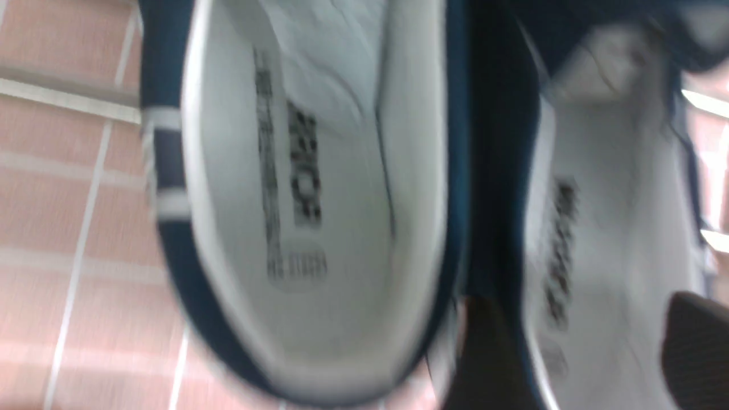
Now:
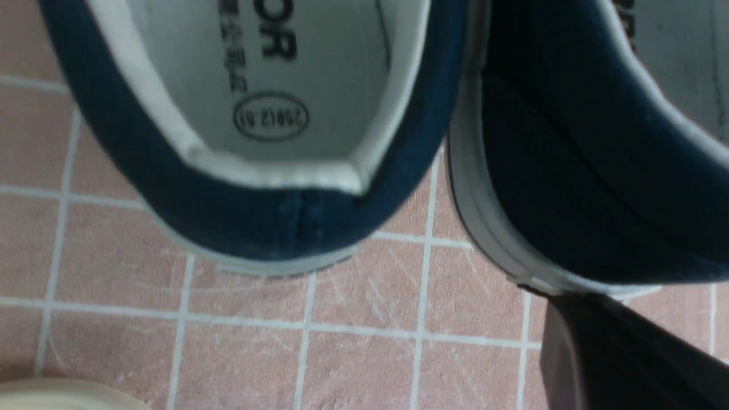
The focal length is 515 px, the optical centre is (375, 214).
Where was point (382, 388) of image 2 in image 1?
out of view
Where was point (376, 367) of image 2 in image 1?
out of view
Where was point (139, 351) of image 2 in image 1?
out of view
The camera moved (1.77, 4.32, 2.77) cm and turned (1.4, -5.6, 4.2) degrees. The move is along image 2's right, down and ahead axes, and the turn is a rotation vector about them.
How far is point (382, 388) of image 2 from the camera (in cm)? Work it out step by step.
In image 1: out of view, so can't triangulate
Depth by eye ≈ 21.5 cm
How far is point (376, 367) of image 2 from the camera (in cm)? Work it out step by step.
In image 1: out of view, so can't triangulate
Depth by eye ≈ 21.5 cm
